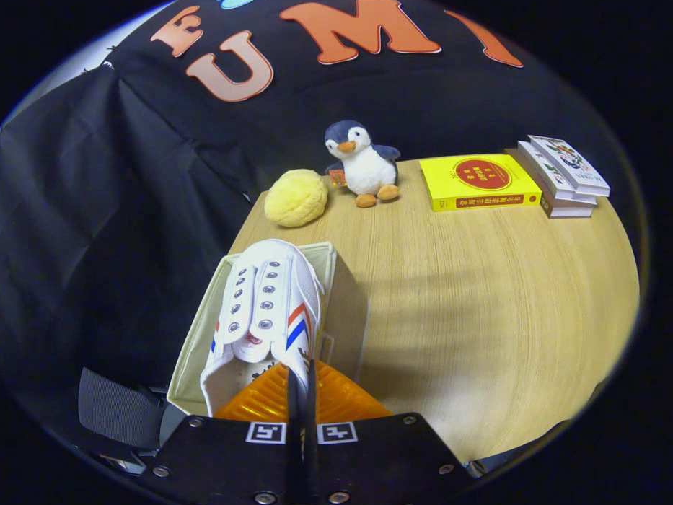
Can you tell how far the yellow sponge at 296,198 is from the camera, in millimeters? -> About 507 mm
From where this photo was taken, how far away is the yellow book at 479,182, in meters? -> About 0.417 m
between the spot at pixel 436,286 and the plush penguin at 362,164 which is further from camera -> The plush penguin at 362,164
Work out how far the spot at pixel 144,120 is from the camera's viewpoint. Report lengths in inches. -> About 22.4 in
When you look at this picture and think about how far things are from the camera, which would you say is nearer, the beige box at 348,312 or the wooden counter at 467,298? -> The beige box
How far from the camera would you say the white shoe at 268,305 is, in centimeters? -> About 15.0 cm
